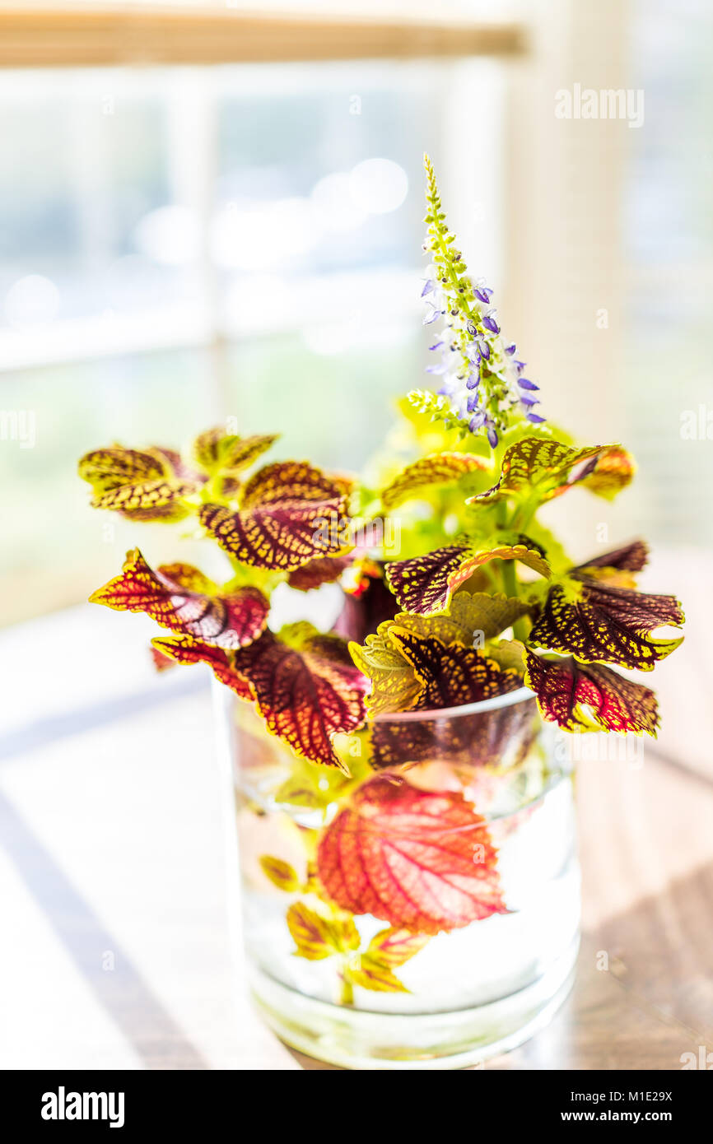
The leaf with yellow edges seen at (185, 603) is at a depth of 509 millimeters.
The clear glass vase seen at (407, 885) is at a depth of 519 millimeters.
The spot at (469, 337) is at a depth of 477 millimeters.
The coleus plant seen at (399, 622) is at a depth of 491 millimeters.
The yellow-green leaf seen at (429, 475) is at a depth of 533 millimeters.
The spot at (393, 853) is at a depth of 521 millimeters.
